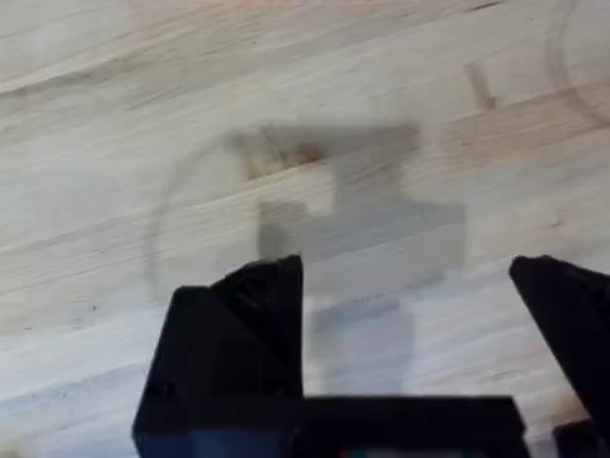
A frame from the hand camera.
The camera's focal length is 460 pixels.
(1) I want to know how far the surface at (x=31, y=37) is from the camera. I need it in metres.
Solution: The depth is 0.417 metres.
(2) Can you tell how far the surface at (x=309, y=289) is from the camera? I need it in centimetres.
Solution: I'd say 44.2 centimetres.
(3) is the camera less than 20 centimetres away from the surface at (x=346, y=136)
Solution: no
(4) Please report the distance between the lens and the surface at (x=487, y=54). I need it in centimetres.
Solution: That's 42.3 centimetres.
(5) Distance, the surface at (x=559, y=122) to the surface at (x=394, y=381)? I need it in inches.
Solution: About 11.3 inches, straight-line.
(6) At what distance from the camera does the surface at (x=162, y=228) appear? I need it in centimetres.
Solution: 43.5 centimetres, roughly.
